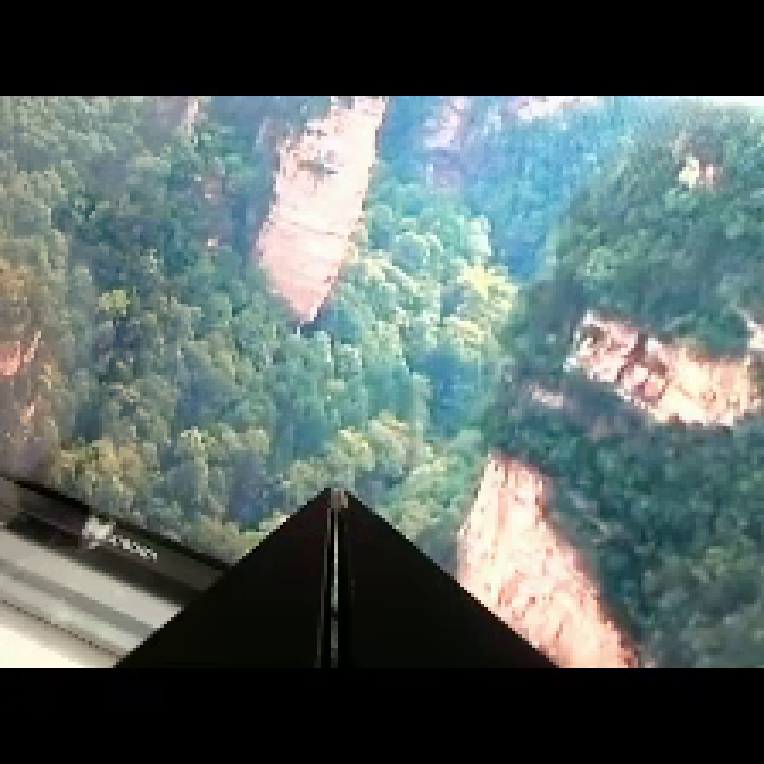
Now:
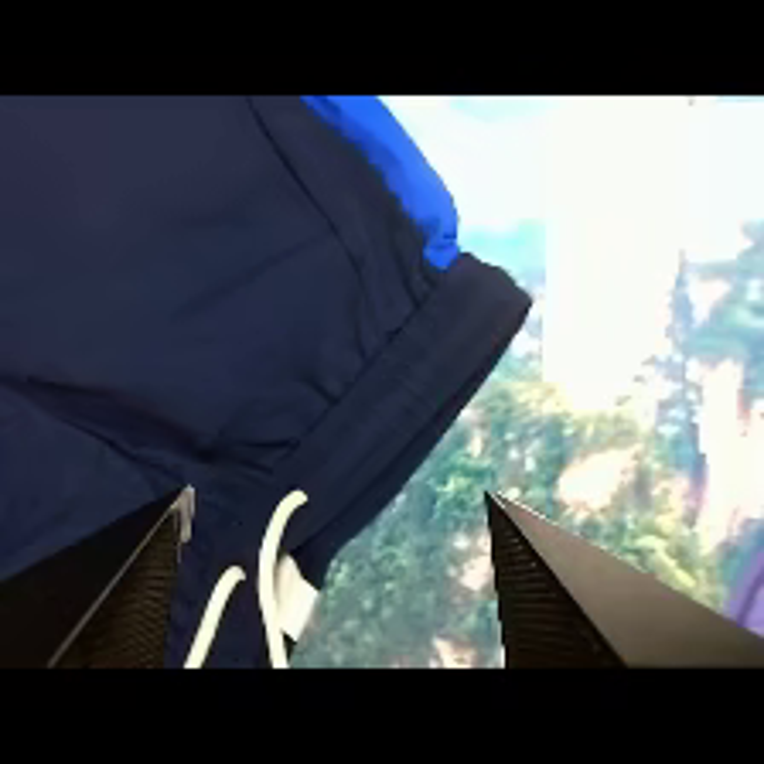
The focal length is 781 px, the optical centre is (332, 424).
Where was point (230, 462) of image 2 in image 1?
out of view
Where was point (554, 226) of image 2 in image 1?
out of view
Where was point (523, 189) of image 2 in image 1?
out of view
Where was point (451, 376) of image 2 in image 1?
out of view
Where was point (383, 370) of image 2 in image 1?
out of view
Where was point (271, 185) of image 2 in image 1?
out of view
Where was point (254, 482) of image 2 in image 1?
out of view
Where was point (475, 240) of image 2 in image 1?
out of view
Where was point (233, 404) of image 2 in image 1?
out of view
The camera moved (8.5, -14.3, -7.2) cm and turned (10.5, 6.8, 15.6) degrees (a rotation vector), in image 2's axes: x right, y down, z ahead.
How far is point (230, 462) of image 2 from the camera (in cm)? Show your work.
Same point in image 1: out of view, so can't triangulate
Estimated depth: about 37.2 cm
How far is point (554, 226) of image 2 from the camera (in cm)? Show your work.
Same point in image 1: out of view, so can't triangulate
Estimated depth: about 42.2 cm
